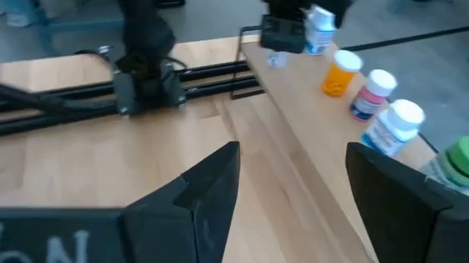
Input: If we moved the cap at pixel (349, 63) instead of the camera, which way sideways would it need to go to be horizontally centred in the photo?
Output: left
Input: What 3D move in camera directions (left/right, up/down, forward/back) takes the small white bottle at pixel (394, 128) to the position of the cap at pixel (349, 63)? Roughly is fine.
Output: left 4 cm, then up 10 cm, then forward 7 cm
